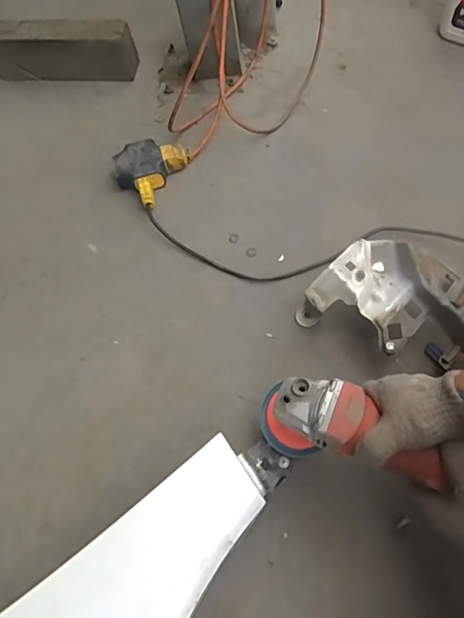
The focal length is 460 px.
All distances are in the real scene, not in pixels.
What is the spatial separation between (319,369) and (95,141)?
616 mm

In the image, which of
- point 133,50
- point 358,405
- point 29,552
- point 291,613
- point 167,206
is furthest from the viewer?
point 133,50

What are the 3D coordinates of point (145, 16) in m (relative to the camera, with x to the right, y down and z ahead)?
(-0.207, -0.699, 1.053)

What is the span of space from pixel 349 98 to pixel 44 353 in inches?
28.22

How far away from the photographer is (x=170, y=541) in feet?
1.592

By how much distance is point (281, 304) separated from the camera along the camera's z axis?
27.13 inches

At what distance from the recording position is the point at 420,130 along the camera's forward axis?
2.703 feet

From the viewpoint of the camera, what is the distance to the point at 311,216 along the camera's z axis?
76.7cm

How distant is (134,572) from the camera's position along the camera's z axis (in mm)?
470

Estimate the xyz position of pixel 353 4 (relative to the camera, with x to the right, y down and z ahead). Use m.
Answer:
(0.281, -0.708, 0.978)

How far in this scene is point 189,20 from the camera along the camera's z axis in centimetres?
78.9

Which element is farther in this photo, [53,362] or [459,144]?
[459,144]

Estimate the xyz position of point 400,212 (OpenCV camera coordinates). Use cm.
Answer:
(28.7, -16.4, 74.5)

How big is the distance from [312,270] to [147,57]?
639mm

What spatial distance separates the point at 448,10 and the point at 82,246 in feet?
2.831

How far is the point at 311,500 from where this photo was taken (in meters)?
0.582

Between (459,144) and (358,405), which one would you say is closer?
(358,405)

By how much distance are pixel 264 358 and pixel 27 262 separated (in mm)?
429

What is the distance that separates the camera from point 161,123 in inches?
34.91

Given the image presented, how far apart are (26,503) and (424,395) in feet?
1.662

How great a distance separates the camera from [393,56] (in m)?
0.893

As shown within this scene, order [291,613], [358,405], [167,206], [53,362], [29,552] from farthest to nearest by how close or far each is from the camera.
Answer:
1. [167,206]
2. [53,362]
3. [29,552]
4. [291,613]
5. [358,405]

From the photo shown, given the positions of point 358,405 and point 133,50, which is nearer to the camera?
point 358,405
